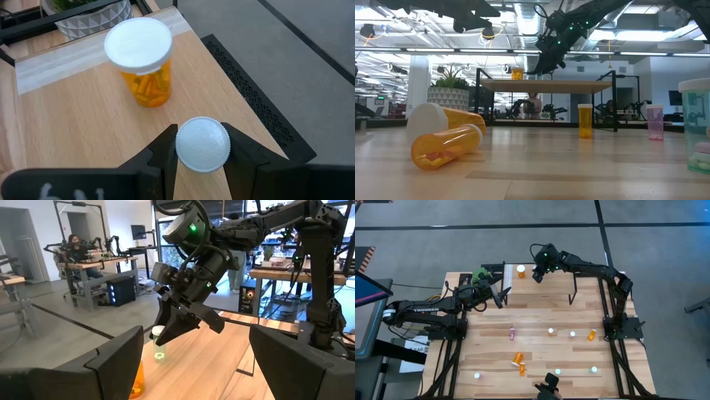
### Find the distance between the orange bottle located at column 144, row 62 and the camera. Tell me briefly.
I'd estimate 0.108 m.

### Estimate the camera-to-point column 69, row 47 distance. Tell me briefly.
About 0.197 m.

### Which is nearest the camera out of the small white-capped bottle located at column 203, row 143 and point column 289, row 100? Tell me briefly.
Going with the small white-capped bottle located at column 203, row 143.

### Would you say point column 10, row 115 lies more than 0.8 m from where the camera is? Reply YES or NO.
NO

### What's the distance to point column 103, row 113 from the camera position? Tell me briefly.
About 0.163 m.

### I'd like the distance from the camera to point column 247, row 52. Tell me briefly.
Somewhere near 1.444 m.

